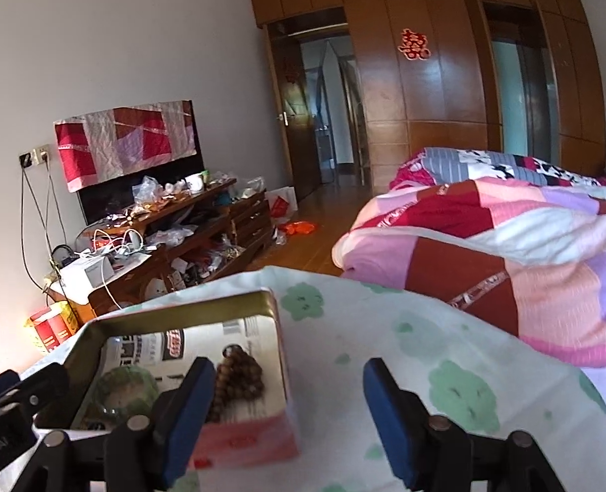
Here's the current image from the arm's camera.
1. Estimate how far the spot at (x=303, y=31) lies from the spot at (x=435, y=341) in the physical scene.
384 cm
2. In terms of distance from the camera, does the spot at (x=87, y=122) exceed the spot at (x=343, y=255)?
Yes
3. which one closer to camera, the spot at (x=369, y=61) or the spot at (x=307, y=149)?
The spot at (x=369, y=61)
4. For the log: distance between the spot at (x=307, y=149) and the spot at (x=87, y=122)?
274 cm
